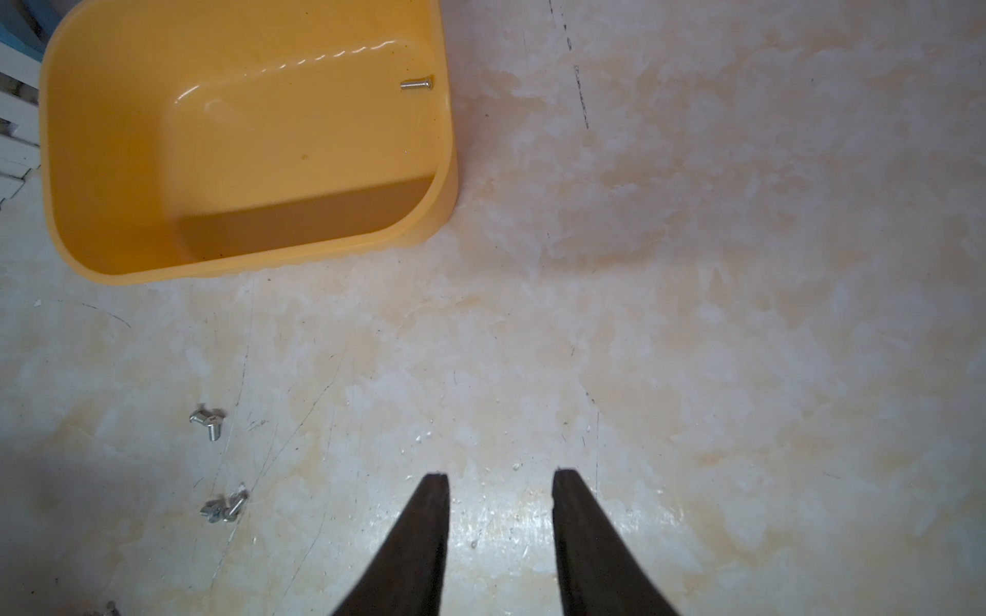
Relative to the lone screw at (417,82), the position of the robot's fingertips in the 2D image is lower.
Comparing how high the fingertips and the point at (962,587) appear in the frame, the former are higher.
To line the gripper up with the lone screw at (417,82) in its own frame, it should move 58 mm left and 109 mm up.
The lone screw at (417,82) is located 254 mm from the end effector's fingertips.
